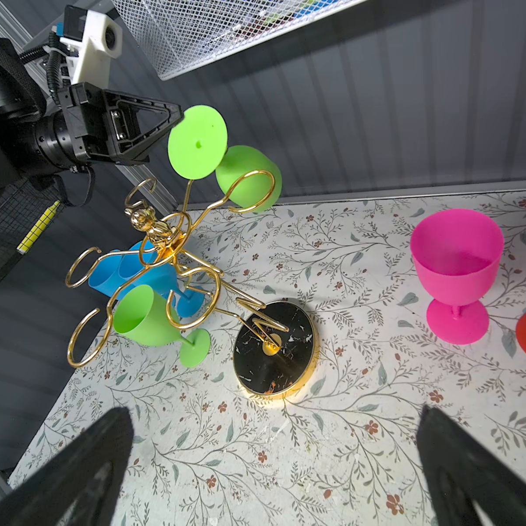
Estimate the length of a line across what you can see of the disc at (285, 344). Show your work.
True size ≈ 14.9 cm
Opposite edges: (241, 383), (311, 322)
Size in pixels = √((311 − 241)² + (383 − 322)²) = 93 px
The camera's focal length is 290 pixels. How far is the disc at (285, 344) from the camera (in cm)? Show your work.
Depth = focal length × true size ÷ size in pixels = 290 × 14.9 ÷ 93 = 46.5 cm
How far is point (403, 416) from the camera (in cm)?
38.1
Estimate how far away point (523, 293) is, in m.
0.398
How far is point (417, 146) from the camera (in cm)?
52.9
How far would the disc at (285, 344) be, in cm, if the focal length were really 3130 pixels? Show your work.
Depth = focal length × true size ÷ size in pixels = 3130 × 14.9 ÷ 93 = 501.5 cm
